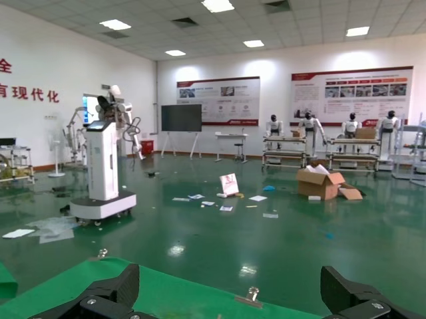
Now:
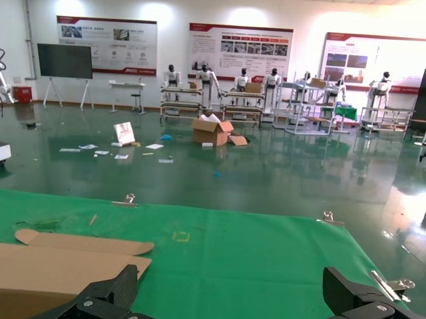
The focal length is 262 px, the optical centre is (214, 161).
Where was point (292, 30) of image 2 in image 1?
[412, 67]
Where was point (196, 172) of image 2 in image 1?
[304, 231]
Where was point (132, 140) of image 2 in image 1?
[236, 191]
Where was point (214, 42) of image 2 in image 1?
[318, 89]
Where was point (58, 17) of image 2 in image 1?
[177, 83]
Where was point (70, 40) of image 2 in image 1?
[186, 100]
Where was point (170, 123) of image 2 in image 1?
[271, 172]
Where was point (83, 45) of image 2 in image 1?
[195, 103]
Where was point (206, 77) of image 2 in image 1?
[310, 124]
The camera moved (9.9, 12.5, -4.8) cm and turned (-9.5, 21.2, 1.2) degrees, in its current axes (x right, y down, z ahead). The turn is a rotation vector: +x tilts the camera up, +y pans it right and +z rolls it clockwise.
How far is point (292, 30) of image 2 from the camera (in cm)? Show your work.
Match in image 1: (412, 67)
Lens distortion: small
Corrected for the turn = (412, 67) rotated by (9.5, -21.2, -1.2) degrees = (294, 34)
Parallax in y = 34 - 30 = 4 px, too small to triangulate
Estimated depth ~ 727.8 cm
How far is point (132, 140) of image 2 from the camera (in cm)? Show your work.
Match in image 1: (236, 191)
Lens distortion: small
Corrected for the turn = (236, 191) rotated by (9.5, -21.2, -1.2) degrees = (137, 148)
Parallax in y = 148 - 140 = 8 px, too small to triangulate
Estimated depth ~ 423.4 cm
